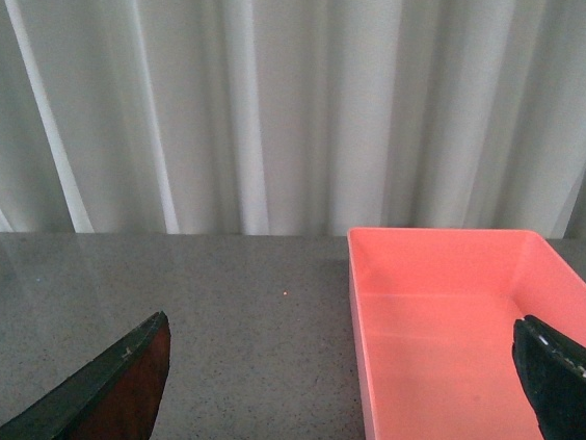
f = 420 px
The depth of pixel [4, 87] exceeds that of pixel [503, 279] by 10.5 cm.
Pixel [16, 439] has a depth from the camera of 6.2 cm.
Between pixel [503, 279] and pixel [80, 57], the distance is 67.7 cm.
